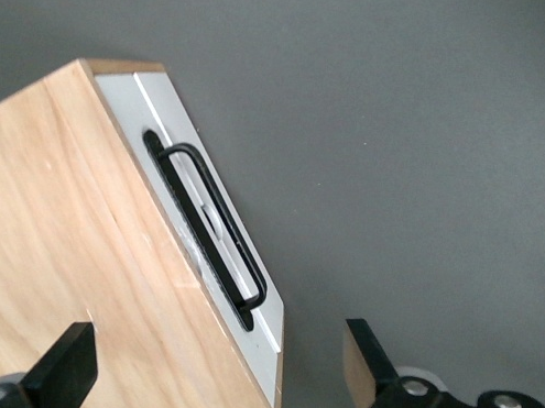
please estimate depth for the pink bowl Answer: I can't tell, because I don't see any pink bowl.
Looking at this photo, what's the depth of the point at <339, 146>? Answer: around 51.2 centimeters
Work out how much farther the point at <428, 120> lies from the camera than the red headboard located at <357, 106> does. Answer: No red headboard in view, so I can't say.
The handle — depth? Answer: around 40.7 centimeters
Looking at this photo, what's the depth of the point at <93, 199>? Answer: around 32.0 centimeters
